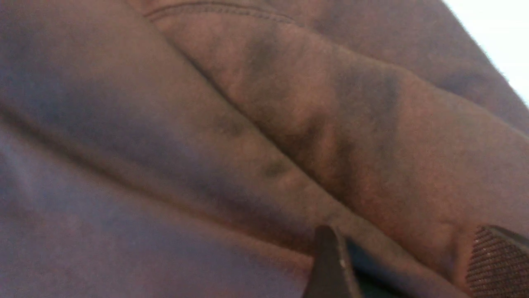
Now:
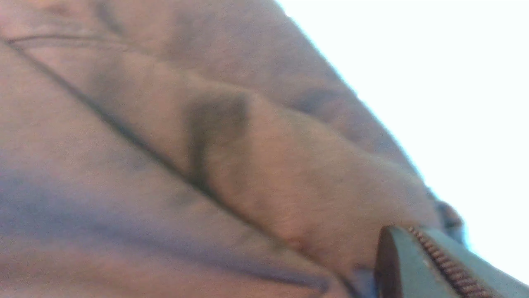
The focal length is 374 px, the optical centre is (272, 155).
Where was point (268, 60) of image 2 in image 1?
[416, 39]
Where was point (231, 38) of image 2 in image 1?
[381, 16]
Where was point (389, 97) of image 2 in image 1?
out of view
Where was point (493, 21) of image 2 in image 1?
out of view
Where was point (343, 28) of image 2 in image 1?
[494, 13]
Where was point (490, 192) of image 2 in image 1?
out of view
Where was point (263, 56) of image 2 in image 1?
[411, 35]
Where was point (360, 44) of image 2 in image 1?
[510, 31]
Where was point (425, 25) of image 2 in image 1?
out of view
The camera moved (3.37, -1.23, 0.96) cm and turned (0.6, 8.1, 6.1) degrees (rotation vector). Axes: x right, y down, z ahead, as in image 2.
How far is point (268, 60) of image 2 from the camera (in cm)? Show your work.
In image 1: (416, 39)
Lens distortion: small
Corrected for the turn = (416, 39) rotated by (-0.6, -8.1, -6.1) degrees = (346, 37)
Disparity in x = 346 - 268 = 78 px
Pixels from centre = 346 - 272 = 74 px
Depth = (focal length * move right - pixels from centre * move ahead) / disparity = (374 * 3.37 - 74 * 0.96) / 78 = (1260.38 - 71.04) / 78 = 1189.34 / 78 = 15.2 cm
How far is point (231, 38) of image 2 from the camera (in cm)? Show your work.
In image 1: (381, 16)
Lens distortion: small
Corrected for the turn = (381, 16) rotated by (-0.6, -8.1, -6.1) degrees = (311, 16)
Disparity in x = 311 - 231 = 80 px
Pixels from centre = 311 - 272 = 39 px
Depth = (focal length * move right - pixels from centre * move ahead) / disparity = (374 * 3.37 - 39 * 0.96) / 80 = (1260.38 - 37.44) / 80 = 1222.94 / 80 = 15.3 cm
